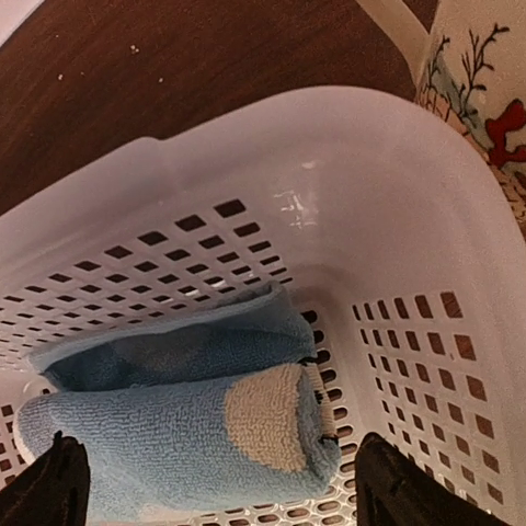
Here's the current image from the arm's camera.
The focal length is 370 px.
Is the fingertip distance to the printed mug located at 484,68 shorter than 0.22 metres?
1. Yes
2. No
1. Yes
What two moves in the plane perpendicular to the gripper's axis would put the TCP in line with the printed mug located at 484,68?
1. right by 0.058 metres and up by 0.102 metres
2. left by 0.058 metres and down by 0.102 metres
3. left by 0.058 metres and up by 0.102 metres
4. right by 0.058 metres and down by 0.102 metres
1. right by 0.058 metres and up by 0.102 metres
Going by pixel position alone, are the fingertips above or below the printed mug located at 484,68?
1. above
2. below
2. below
